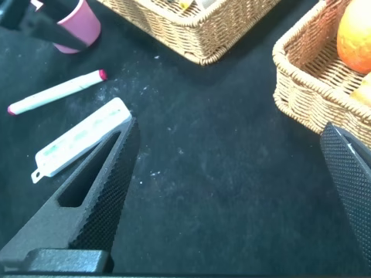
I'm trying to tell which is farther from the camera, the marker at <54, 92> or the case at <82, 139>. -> The marker
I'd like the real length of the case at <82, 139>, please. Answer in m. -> 0.147 meters
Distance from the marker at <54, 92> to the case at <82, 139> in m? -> 0.109 meters
